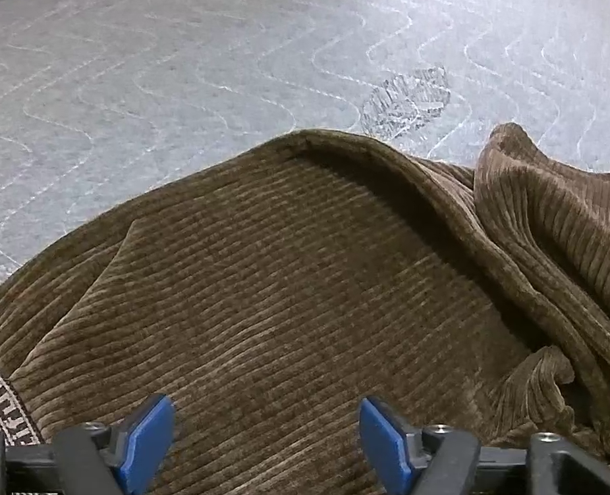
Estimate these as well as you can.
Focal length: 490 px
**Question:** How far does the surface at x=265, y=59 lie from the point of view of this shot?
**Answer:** The distance from the camera to the surface at x=265, y=59 is 44.2 centimetres.

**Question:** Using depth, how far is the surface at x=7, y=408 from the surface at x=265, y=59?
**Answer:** The surface at x=7, y=408 and the surface at x=265, y=59 are 36.6 centimetres apart.

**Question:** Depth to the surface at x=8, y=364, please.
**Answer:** The z-distance from the camera to the surface at x=8, y=364 is 23.2 centimetres.

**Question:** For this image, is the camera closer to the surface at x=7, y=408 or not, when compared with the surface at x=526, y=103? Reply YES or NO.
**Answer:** YES

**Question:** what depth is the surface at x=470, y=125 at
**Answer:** Along the camera's viewing axis, the surface at x=470, y=125 is 40.8 centimetres out.

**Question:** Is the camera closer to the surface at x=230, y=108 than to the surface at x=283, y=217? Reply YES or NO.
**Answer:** NO

